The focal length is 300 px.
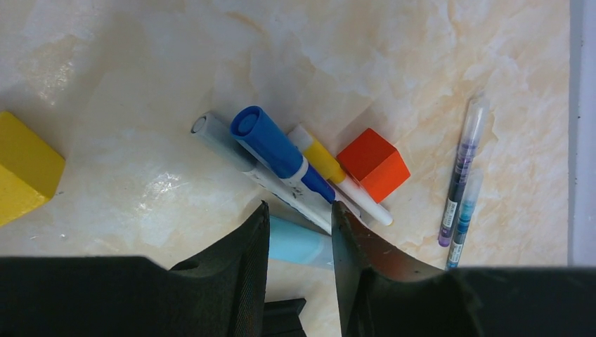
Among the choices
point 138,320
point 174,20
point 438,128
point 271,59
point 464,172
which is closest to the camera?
point 138,320

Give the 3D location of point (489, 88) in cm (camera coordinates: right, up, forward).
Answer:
(11.9, 5.1, 19.2)

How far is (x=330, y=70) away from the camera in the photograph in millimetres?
141

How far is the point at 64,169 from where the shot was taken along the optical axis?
0.386 ft

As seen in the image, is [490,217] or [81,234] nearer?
[81,234]

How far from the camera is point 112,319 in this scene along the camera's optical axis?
3.0 centimetres

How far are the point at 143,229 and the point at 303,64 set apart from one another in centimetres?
10.9

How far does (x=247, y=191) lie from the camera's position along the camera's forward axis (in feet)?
0.523

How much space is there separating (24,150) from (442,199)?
250 mm

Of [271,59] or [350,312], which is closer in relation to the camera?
[350,312]

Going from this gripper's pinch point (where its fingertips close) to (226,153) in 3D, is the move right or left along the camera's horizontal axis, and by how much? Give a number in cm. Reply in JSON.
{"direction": "left", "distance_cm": 3.3}

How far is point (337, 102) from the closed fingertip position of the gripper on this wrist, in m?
0.055

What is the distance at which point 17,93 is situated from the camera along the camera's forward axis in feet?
0.326

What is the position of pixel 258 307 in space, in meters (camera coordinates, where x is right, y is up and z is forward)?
(-0.014, -0.044, 0.096)

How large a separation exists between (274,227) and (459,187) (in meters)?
0.148

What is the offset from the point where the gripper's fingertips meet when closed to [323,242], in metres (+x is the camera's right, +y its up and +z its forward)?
(0.012, -0.025, 0.034)

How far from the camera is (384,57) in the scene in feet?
0.488

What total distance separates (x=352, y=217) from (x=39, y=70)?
120 mm

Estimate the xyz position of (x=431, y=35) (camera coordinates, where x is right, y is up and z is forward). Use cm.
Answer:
(6.5, 6.7, 15.3)

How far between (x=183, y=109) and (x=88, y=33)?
0.039 meters

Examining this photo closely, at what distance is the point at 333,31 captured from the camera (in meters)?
0.131

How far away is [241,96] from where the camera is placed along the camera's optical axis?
131 millimetres

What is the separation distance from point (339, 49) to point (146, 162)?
0.322 ft

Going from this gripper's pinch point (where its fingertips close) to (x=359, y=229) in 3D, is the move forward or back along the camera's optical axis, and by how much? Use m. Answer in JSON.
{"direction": "back", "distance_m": 0.043}

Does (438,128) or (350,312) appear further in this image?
(438,128)

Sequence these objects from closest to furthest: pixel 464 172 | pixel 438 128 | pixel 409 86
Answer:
pixel 409 86 < pixel 438 128 < pixel 464 172

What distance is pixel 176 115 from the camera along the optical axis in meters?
0.124
